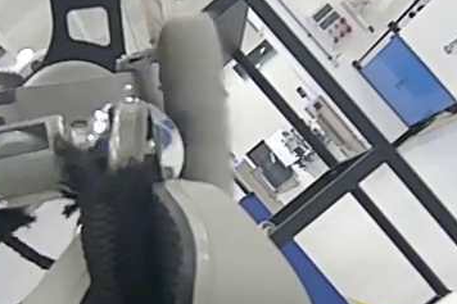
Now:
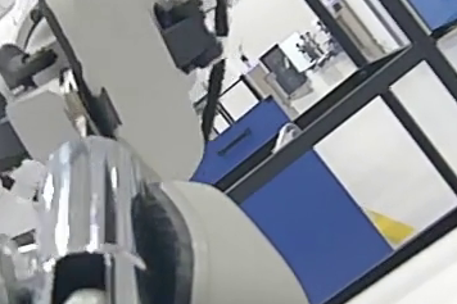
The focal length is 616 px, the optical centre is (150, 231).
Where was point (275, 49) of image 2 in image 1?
[261, 145]
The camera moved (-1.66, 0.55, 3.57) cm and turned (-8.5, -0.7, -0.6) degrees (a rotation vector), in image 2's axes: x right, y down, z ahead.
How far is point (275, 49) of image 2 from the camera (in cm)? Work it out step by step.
Same point in image 1: (261, 145)
Lens distortion: small
Corrected for the turn = (261, 145) rotated by (8.5, 0.7, 0.6) degrees = (274, 50)
Shift in x = 274 - 275 = -1 px, too small to triangulate
Depth: about 491.6 cm
